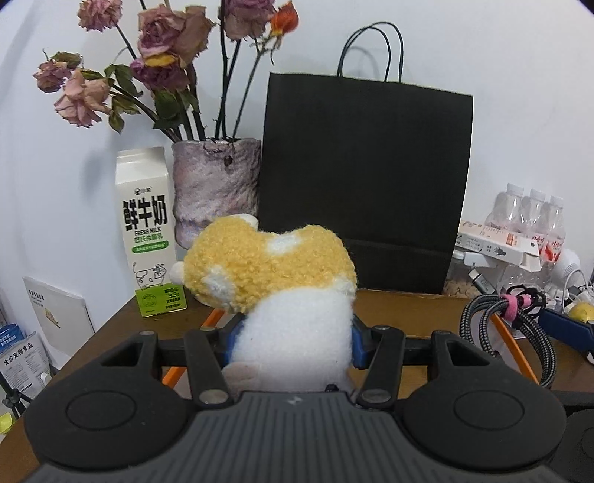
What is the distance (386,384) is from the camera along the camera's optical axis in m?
0.06

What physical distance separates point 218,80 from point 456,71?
0.39m

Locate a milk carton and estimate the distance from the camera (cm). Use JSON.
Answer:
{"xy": [147, 230], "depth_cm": 32.1}

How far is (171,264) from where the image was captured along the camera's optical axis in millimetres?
353

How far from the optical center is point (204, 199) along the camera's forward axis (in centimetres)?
32.4

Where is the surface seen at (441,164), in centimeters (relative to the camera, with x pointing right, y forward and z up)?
(16.9, 27.9, 9.6)

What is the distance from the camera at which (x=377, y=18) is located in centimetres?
31.2

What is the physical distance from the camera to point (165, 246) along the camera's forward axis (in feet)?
1.11

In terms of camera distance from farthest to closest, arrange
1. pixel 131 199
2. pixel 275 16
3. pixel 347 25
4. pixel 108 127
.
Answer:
pixel 108 127, pixel 347 25, pixel 131 199, pixel 275 16

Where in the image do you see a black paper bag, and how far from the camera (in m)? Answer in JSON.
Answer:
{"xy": [364, 178], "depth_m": 0.308}

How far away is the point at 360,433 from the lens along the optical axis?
1.85 inches

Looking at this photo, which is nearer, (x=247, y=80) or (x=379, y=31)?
(x=379, y=31)

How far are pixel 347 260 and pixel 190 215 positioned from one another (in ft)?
0.83

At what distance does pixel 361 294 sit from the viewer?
337 mm

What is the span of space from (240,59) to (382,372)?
1.527 ft

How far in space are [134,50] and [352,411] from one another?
615 mm

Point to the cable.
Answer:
(479,320)

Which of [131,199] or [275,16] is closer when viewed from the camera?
[275,16]

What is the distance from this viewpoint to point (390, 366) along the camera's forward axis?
7.4 centimetres

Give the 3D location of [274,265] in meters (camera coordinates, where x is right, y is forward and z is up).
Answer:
(-0.010, 0.130, -0.008)
